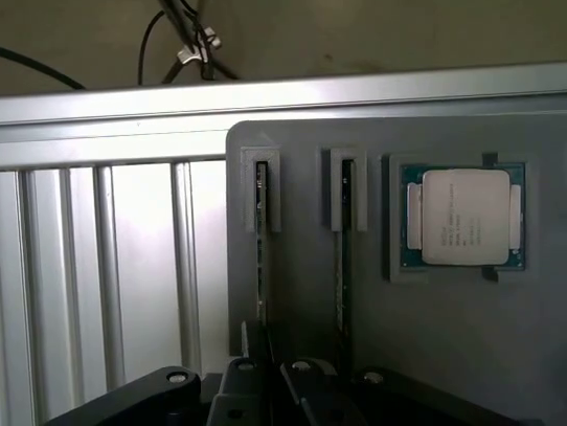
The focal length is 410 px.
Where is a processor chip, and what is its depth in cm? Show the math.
Pixel: (466, 201)
Endpoints: (464, 265), (466, 169)
Size in pixels = sqrt((466 - 464)**2 + (265 - 169)**2) = 96 px
Real size ~ 4.3 cm
Distance = focal length * real size / size in pixels = 410 * 4.3 / 96 = 18.4 cm
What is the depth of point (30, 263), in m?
0.211
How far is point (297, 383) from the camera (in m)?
0.099
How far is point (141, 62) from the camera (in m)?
1.041
